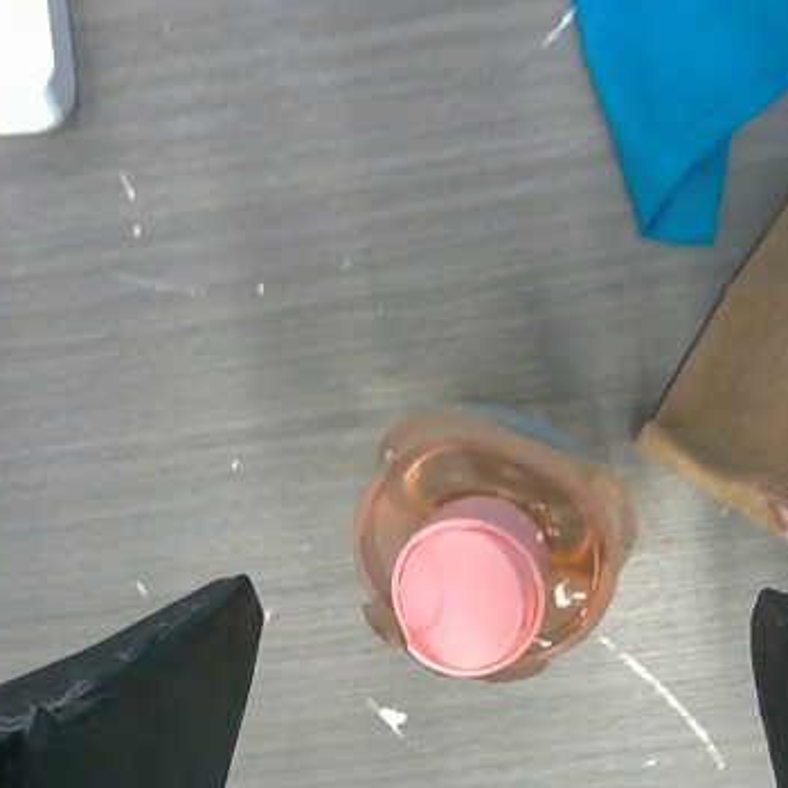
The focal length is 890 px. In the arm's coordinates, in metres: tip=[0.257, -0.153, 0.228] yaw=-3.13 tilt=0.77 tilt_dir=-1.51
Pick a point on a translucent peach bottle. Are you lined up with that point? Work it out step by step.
Translucent peach bottle: pixel (561, 550)
Spot straight below the gripper: (506, 588)
Error right in the image ≈ 0.010 m
Error up in the image ≈ 0.001 m
Image right, in the arm's axes = (cos(yaw), sin(yaw)) = (cos(-3.13), sin(-3.13)) = (-1.000, -0.012)
Image up, in the arm's axes = (-sin(yaw), cos(yaw)) = (0.012, -1.000)
Move = error right × image right + error up × image up = 0.010 × (-1.000, -0.012) + 0.001 × (0.012, -1.000) = (-0.010, -0.001) m
Goal = tip + move = (0.257, -0.153) + (-0.010, -0.001) = (0.247, -0.154) m
Distance to move = √((-0.010)² + (-0.001)²) = 0.010 m
Lined up (within 0.02 m)? 0.010 < 0.02, so yes
